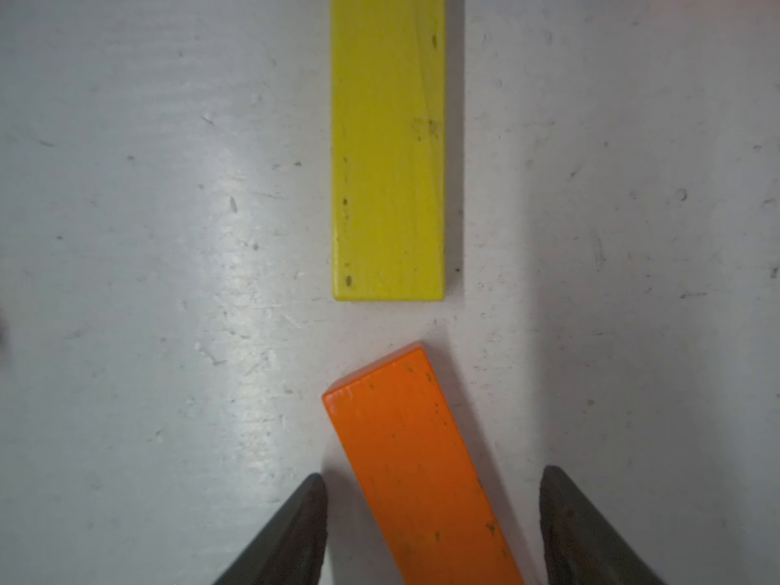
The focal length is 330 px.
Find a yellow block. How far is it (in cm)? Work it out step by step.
Position in the image: (387, 151)
Endpoints: (331, 150), (445, 150)
Apparent size = 445 - 331 = 114 px
True size: about 2.9 cm
Depth = focal length * true size / apparent size = 330 * 2.9 / 114 = 8.4 cm
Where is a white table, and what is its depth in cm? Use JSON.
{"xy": [124, 203], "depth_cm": 9.1}
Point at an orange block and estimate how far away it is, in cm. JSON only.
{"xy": [408, 456], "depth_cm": 8.5}
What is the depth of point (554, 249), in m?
0.099
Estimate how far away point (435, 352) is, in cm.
9.7
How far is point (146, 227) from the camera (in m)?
0.091
